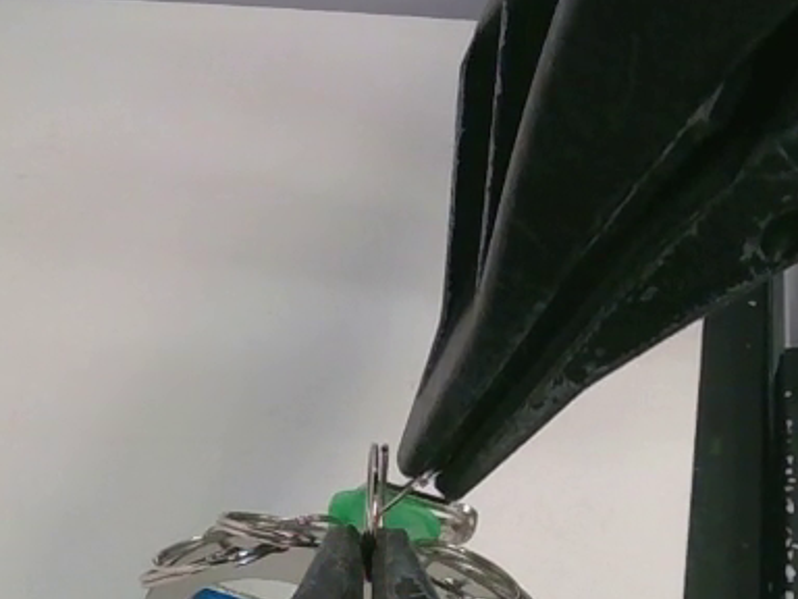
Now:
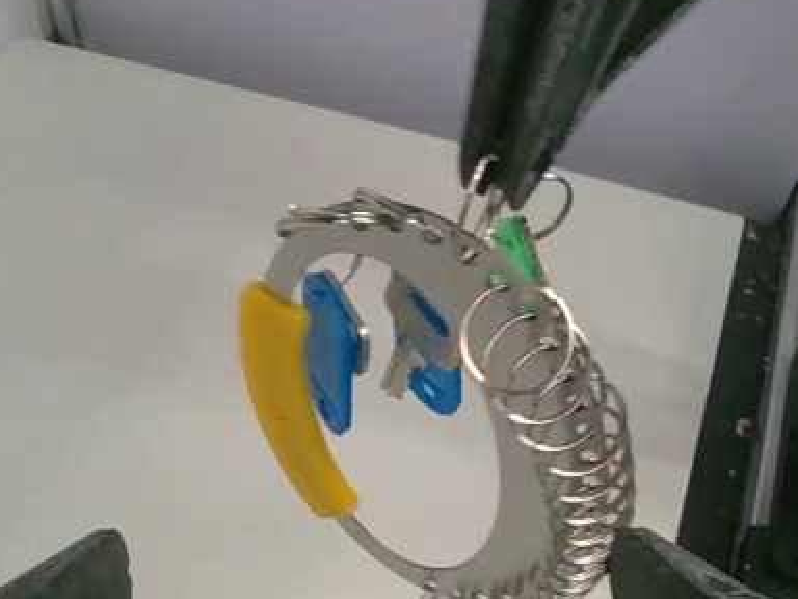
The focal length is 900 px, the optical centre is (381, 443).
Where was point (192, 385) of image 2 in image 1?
[124, 302]
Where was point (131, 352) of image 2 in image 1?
[54, 278]
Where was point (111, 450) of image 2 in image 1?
[39, 383]
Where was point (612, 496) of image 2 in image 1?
moved
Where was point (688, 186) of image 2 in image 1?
hidden
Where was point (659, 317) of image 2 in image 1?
hidden
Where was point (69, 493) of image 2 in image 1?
out of view
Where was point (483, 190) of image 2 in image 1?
moved
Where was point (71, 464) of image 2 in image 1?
out of view
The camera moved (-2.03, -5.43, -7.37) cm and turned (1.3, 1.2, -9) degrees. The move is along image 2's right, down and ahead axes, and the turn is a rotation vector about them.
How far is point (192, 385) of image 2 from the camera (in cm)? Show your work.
Same point in image 1: (124, 302)
Lens distortion: small
Corrected for the turn = (124, 302) rotated by (-1.3, -1.2, 9) degrees = (128, 282)
Shift in y = 282 - 385 = -103 px
Pixels from centre = 282 - 443 = -161 px
Depth = (focal length × move down - pixels from centre × move ahead) / shift = (900 × (-5.43) - (-161) × (-7.37)) / (-103) = (-4887 - 1186.57) / (-103) = -6073.57 / (-103) = 59.0 cm
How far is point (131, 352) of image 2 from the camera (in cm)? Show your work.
Same point in image 1: (54, 278)
Lens distortion: small
Corrected for the turn = (54, 278) rotated by (-1.3, -1.2, 9) degrees = (63, 247)
Shift in y = 247 - 352 = -105 px
Pixels from centre = 247 - 443 = -196 px
Depth = (focal length × move down - pixels from centre × move ahead) / shift = (900 × (-5.43) - (-196) × (-7.37)) / (-105) = (-4887 - 1444.52) / (-105) = -6331.52 / (-105) = 60.3 cm
